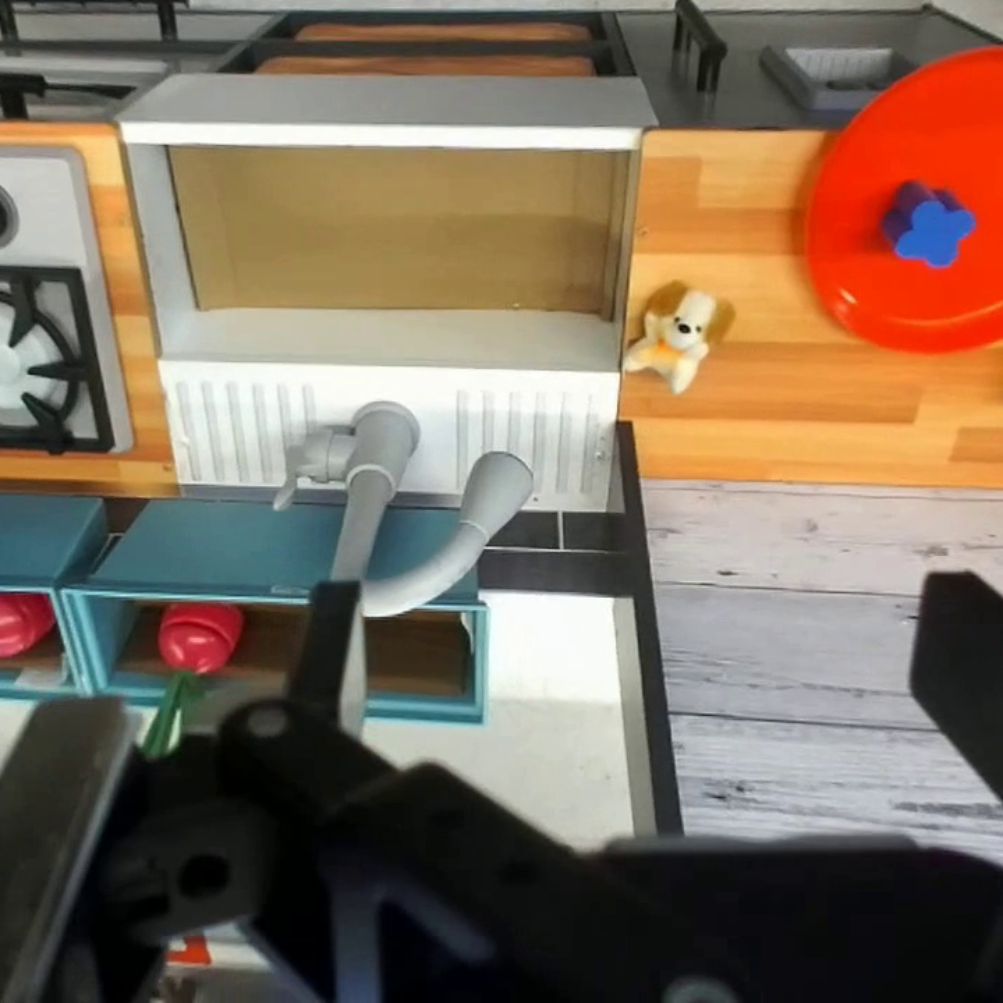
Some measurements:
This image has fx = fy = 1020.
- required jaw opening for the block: 0.05 meters.
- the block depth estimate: 0.60 meters.
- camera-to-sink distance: 0.75 meters.
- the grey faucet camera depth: 0.62 meters.
